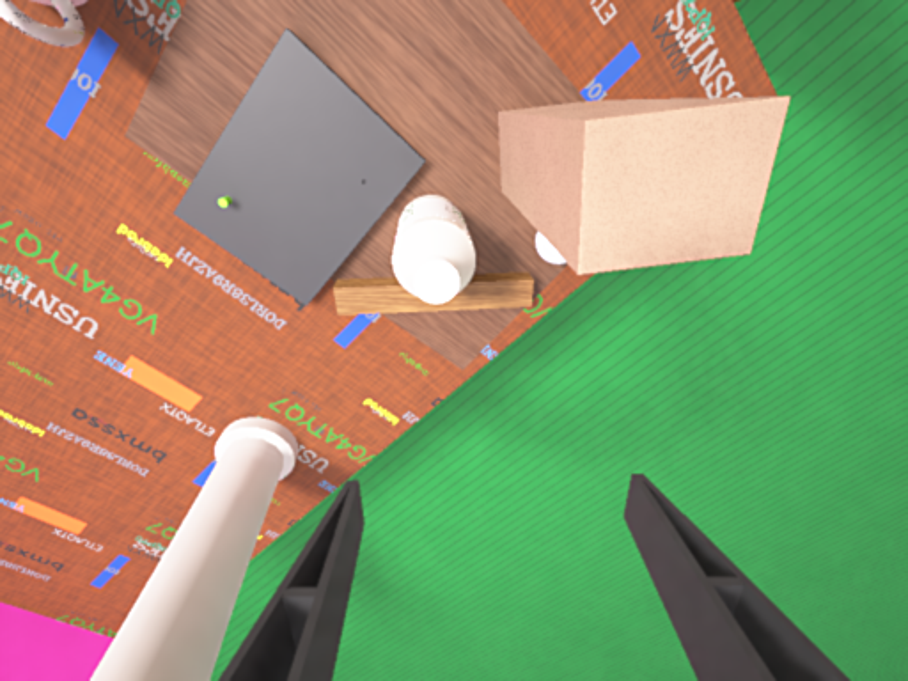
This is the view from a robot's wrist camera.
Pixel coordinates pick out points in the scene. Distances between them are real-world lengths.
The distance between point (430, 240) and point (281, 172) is 16 cm.
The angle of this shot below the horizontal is 60°.
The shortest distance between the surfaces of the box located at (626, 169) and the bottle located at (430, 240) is 4 cm.
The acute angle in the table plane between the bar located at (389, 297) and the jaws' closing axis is 0°.
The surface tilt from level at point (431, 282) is 0°.
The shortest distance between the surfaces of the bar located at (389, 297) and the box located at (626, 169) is 8 cm.
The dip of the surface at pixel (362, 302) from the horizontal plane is 0°.
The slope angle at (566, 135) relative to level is 90°.
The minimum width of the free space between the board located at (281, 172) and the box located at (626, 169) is 7 cm.
